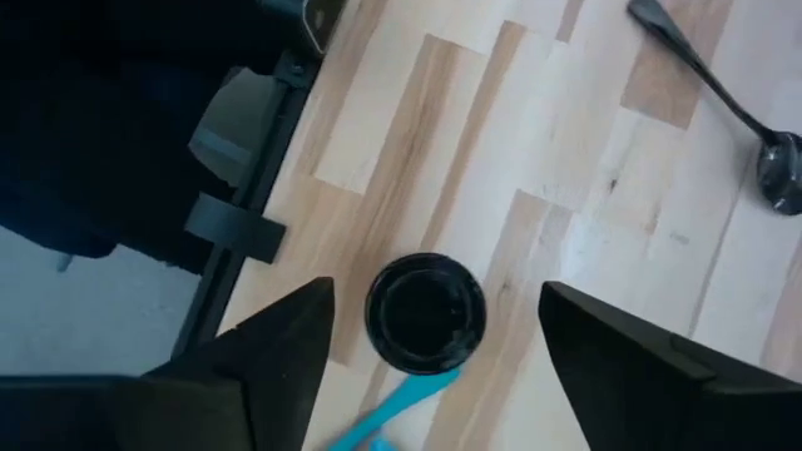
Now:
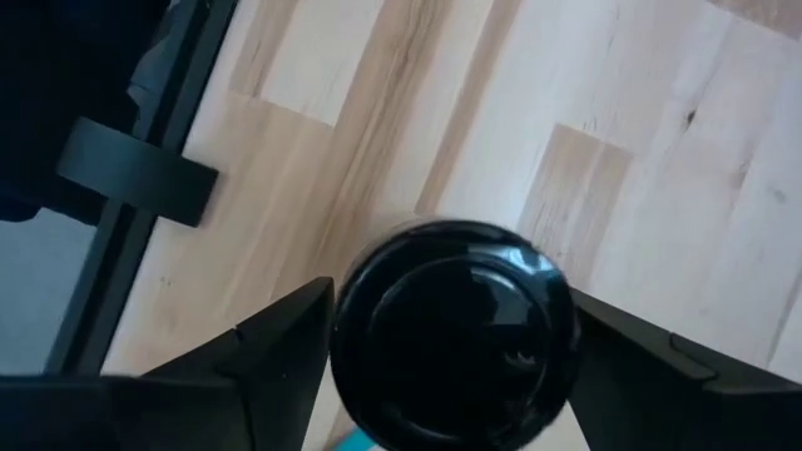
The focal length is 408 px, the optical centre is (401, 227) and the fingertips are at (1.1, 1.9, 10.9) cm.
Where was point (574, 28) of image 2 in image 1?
[527, 125]
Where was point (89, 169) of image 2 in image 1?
[204, 226]
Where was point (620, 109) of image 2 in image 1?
[562, 179]
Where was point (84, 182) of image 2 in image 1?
[201, 234]
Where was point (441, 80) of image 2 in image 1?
[435, 164]
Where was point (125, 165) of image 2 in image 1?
[226, 223]
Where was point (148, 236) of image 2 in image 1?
[239, 270]
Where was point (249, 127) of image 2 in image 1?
[307, 196]
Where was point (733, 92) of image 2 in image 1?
[643, 166]
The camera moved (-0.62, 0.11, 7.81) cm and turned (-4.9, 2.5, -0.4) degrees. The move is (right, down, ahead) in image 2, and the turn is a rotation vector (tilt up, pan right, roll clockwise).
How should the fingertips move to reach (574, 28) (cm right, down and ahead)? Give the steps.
In image 1: (527, 125)
Lens distortion: small
With the camera's turn undone = (527, 125) rotated by (4.9, -2.5, 0.4) degrees = (511, 89)
Shift in x = 511 - 574 = -63 px
Pixels from centre = 511 - 401 = 110 px
Depth = (focal length * move right - pixels from centre * move ahead) / shift = (408 * (-0.62) - 110 * 7.81) / (-63) = (-252.96 - 859.1) / (-63) = -1112.06 / (-63) = 17.7 cm
Right of the camera = (x - centre x) * depth / focal length = (574 - 401) * 17.7 / 408 = 7.5 cm
Down from the camera = (y - centre y) * depth / focal length = (28 - 227) * 17.7 / 408 = -8.6 cm
From the fingertips = (right, down, depth) - fingertips = (7.5, -8.6, 17.7) - (1.1, 1.9, 10.9) = (6.4, -10.5, 6.8) cm
If I closed now, would that point be between the fingertips? no
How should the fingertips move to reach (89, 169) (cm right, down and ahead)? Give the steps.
In image 1: (204, 226)
Lens distortion: small
With the camera's turn undone = (204, 226) rotated by (4.9, -2.5, 0.4) degrees = (181, 189)
Shift in x = 181 - 89 = 92 px
Pixels from centre = 181 - 401 = -220 px
Depth = (focal length * move right - pixels from centre * move ahead) / shift = (408 * (-0.62) - (-220) * 7.81) / 92 = (-252.96 - (-1718.2)) / 92 = 1465.24 / 92 = 15.9 cm
Right of the camera ~ -12.3 cm
Down from the camera ~ -2.3 cm
From the fingertips = (right, down, depth) - fingertips = (-12.3, -2.3, 15.9) - (1.1, 1.9, 10.9) = (-13.4, -4.2, 5.0) cm
If I closed now, would that point be between the fingertips? no
